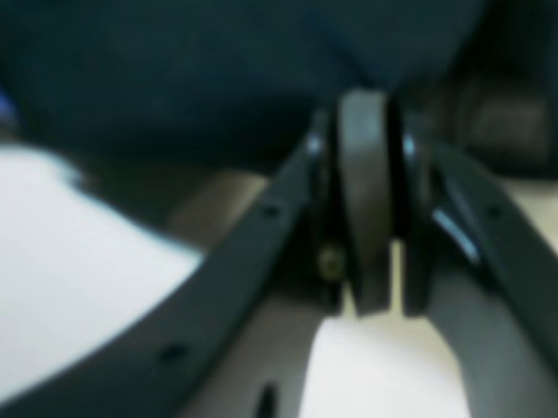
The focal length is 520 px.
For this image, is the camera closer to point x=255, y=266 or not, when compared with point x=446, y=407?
Yes
